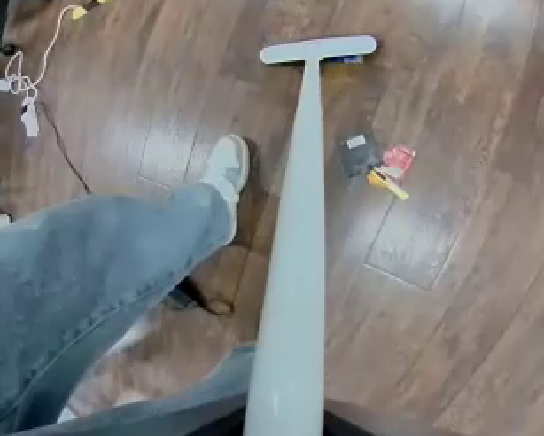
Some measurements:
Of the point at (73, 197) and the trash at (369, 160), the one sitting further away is the point at (73, 197).
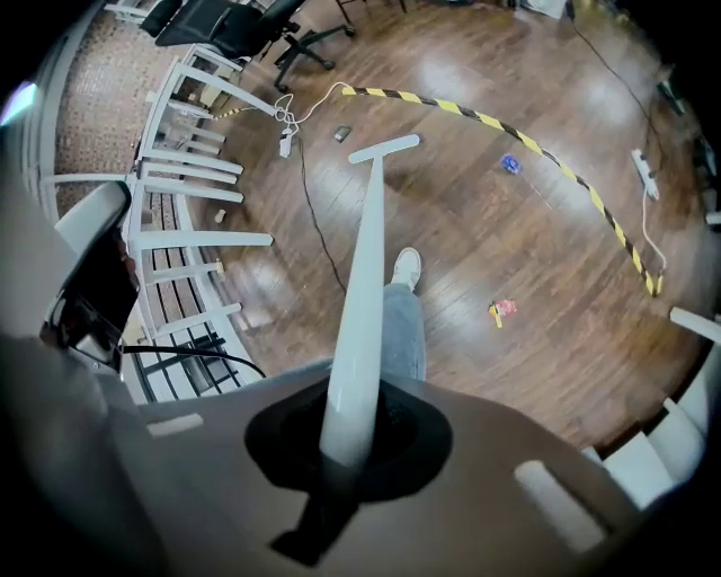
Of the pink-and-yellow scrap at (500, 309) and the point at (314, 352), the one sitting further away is the point at (314, 352).
